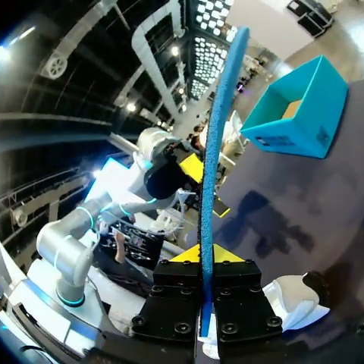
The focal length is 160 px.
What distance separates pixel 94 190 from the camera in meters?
1.79

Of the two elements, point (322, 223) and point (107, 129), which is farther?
point (107, 129)

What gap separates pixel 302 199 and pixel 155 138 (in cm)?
40.2

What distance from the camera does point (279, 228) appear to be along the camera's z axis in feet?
1.06

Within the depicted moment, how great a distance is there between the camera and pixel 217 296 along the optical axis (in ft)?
0.20

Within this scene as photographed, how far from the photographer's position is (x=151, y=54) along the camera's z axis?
4682 mm

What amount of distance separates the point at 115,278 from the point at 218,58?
8551 millimetres

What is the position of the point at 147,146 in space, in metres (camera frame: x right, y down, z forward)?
(-0.091, -0.095, 0.411)

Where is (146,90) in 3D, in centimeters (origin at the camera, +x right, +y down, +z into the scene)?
(-176.2, -414.6, 636.4)

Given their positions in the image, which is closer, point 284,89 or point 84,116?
point 284,89

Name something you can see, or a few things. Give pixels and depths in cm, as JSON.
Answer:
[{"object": "insole", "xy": [217, 129], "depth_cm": 6.9}]

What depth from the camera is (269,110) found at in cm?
57.8

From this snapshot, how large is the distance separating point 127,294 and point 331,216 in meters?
3.25

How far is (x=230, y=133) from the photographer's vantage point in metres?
2.08

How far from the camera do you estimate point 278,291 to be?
129mm

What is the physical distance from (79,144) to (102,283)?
4.66 m

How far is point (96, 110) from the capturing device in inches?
195.98
